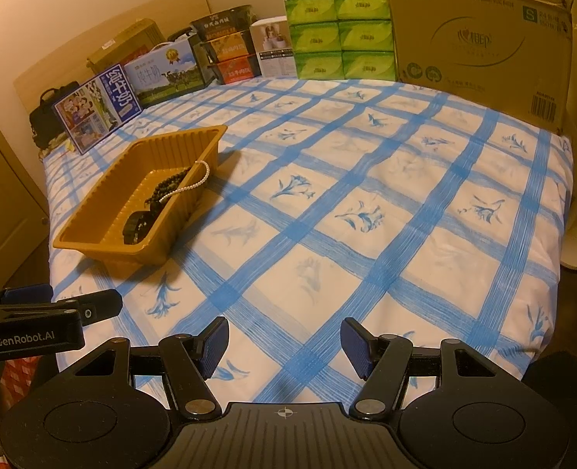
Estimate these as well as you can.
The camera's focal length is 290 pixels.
**Give me the range from the camera to the point at 513,245. (in centimetres) Reply in plain English.**
The point at 513,245 sits about 25.0cm away.

**How far from the camera would you say the checked bedsheet seen at 362,237 is? (in centimetres) Reply in plain English.**
Depth: 30.4cm.

**Say how far the point at 513,245 is from the checked bedsheet seen at 362,237. (in centimetres) Reply in plain English.**
It comes to 17.8cm.

